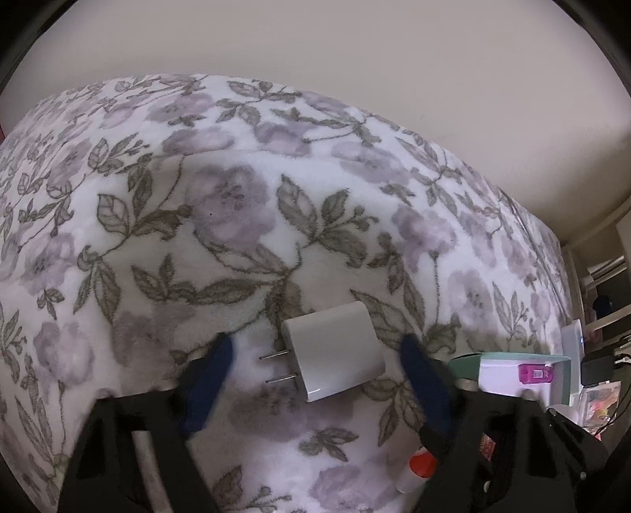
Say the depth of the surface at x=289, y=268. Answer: 5.7 in.
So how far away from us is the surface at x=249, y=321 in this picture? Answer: 5.1 in.
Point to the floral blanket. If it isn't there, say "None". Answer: x=237, y=205
